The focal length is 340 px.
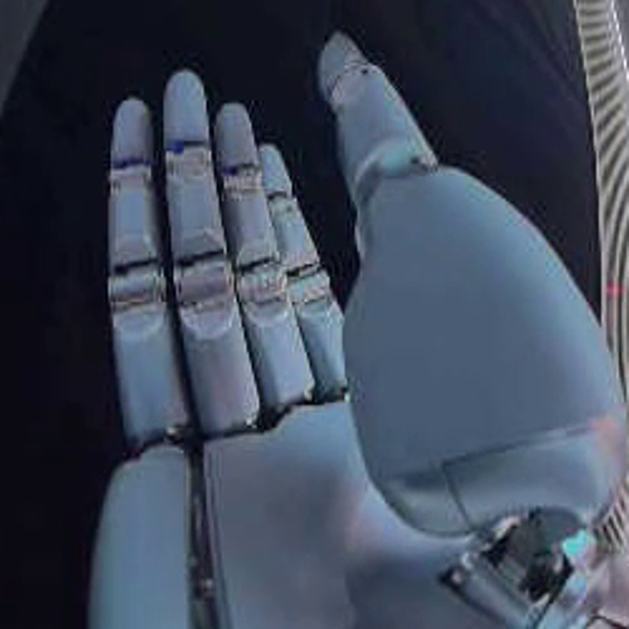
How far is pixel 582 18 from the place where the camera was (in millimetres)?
954

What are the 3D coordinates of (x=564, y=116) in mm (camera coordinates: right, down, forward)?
(885, -521, 886)

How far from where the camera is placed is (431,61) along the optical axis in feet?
2.167

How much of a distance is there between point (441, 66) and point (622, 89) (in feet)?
3.359

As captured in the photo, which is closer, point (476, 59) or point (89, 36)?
point (89, 36)

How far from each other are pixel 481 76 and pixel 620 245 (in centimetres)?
77.2

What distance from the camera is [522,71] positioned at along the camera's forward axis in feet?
2.615

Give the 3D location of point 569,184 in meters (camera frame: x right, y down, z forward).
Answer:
(0.852, -0.307, 0.884)

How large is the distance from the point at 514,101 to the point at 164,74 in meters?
0.909

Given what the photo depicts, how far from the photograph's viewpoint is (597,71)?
934mm

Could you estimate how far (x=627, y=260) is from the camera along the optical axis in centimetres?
88.4

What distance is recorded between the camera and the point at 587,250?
92.4 cm

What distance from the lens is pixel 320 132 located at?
0.559m

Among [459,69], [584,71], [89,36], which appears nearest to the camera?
[89,36]

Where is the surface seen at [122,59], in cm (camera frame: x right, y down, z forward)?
(-32.1, -29.4, 43.0)

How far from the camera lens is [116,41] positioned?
1.393 feet

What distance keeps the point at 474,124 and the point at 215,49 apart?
2.032 ft

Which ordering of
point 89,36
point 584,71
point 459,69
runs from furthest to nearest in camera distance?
point 584,71
point 459,69
point 89,36

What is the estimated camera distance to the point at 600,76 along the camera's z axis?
3.045 feet

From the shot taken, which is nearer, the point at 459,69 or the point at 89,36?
the point at 89,36

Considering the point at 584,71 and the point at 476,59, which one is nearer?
the point at 476,59

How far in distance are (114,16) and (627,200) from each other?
1597mm

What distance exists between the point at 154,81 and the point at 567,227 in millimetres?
1152
